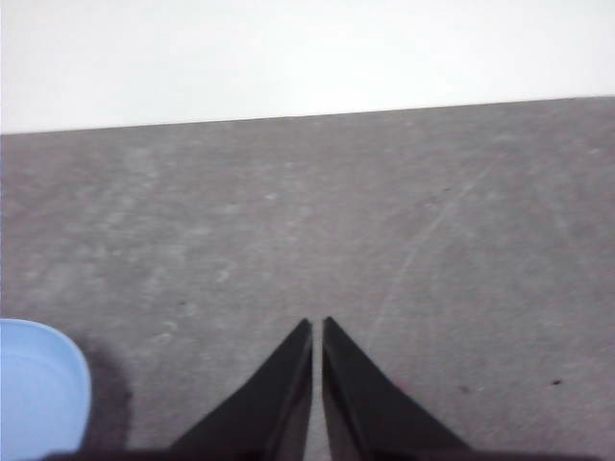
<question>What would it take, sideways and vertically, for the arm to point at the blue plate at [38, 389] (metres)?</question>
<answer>left by 0.166, then down by 0.112</answer>
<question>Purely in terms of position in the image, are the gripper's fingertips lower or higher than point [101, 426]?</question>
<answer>higher</answer>
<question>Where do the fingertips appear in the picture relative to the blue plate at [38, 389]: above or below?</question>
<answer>above</answer>
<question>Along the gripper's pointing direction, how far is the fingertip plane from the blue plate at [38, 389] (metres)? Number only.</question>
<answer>0.104</answer>
